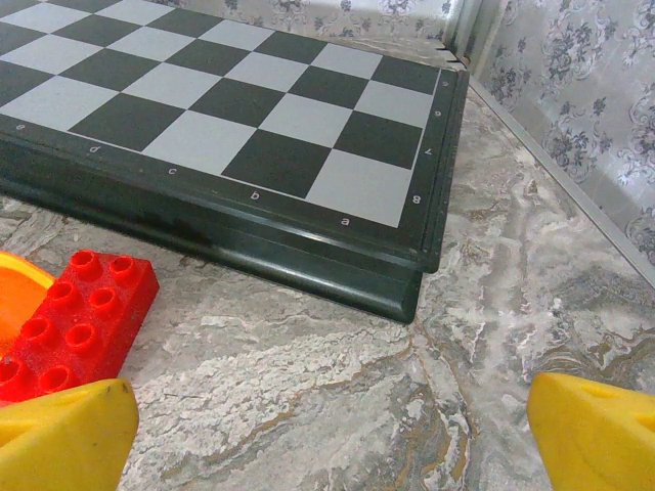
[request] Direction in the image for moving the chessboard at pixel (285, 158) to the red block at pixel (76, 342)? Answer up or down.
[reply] down
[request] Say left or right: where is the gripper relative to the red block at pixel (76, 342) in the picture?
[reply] right
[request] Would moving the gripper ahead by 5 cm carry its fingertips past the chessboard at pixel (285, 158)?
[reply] no
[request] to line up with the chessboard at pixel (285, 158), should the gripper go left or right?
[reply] left
